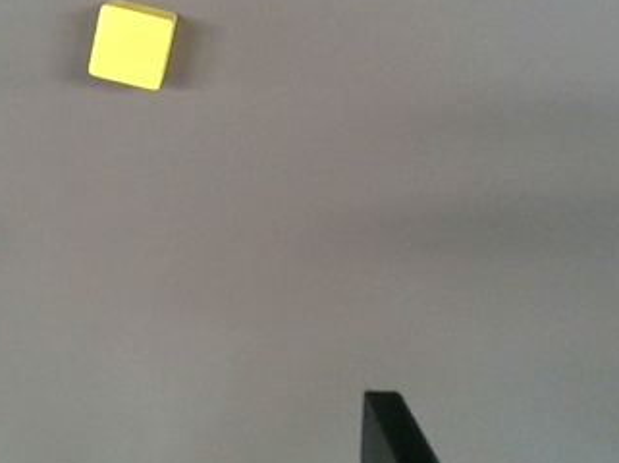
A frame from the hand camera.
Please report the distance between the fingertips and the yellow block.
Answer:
About 37cm.
